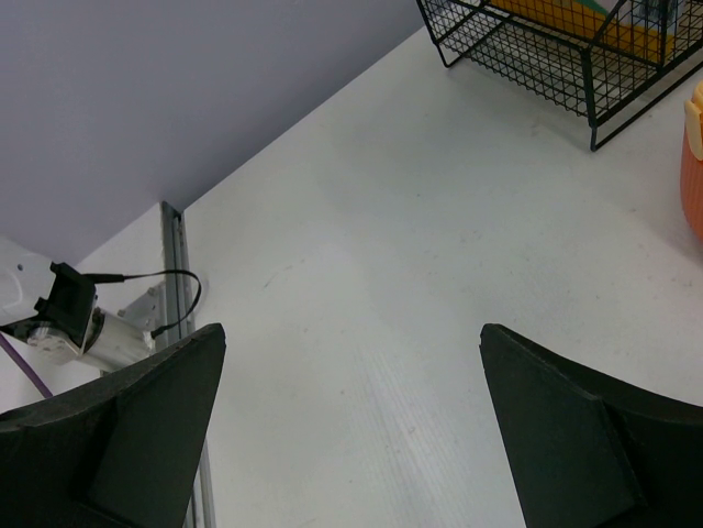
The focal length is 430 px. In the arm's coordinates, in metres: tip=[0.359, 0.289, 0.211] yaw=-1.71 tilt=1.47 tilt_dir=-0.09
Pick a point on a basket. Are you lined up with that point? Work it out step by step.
Basket: at (589, 61)
Where the gripper would land, going straight down: (498, 455)
Gap right in the picture ≈ 0.142 m
Gap up in the picture ≈ 0.243 m
Picture right, in the arm's axes = (cos(yaw), sin(yaw)) = (cos(-1.71), sin(-1.71)) = (-0.139, -0.990)
Picture up, in the arm's axes = (-sin(yaw), cos(yaw)) = (0.990, -0.139)
Move = gap right × picture right + gap up × picture up = 0.142 × (-0.139, -0.990) + 0.243 × (0.990, -0.139) = (0.221, -0.174) m
New position = tip + move = (0.359, 0.289) + (0.221, -0.174) = (0.580, 0.115) m
Length of the move = √(0.221² + (-0.174)²) = 0.281 m
Lined up (within 0.02 m)? 0.281 ≥ 0.02, so no
